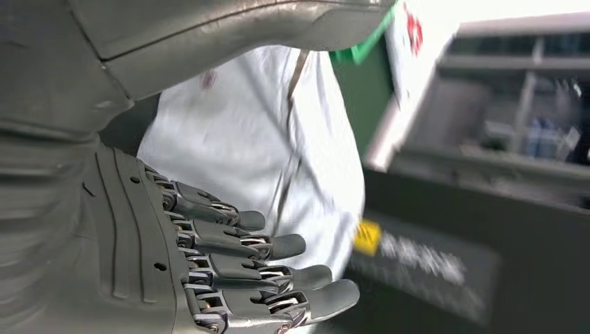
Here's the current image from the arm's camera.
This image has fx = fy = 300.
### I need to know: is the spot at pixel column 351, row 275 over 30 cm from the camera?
nope

